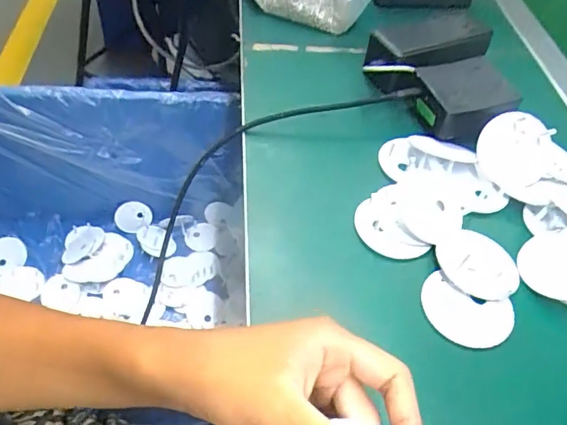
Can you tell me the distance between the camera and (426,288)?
35.8 cm

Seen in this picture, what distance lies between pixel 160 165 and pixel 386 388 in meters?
0.597

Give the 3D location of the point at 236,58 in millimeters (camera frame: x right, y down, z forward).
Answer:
(-89, -294, 950)

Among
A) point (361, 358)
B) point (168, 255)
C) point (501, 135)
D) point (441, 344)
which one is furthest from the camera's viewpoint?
point (168, 255)

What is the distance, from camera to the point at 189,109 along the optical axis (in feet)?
2.243

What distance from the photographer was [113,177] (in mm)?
769

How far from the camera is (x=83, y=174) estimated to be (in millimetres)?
766

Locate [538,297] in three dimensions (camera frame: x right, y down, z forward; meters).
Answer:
(0.183, 0.061, 0.357)

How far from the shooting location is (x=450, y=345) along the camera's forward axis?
34.0 centimetres

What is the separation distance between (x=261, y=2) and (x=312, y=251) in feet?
1.073

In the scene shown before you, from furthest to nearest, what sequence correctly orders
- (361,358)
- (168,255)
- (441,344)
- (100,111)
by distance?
(168,255) → (100,111) → (441,344) → (361,358)

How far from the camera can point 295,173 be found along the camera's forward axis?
0.421 metres

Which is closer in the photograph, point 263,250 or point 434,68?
point 263,250

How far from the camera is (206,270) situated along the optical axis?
2.728 ft

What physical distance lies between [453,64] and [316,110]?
140 mm

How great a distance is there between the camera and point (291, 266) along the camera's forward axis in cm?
36.2

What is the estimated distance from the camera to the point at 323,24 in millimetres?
517

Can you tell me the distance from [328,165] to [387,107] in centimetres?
8.7

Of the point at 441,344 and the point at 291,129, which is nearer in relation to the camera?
the point at 441,344

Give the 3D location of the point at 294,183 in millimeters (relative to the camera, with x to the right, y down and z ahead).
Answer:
(9, -24, 416)

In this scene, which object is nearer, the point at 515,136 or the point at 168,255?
the point at 515,136

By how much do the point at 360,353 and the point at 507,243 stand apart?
205 mm

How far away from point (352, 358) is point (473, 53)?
353 millimetres
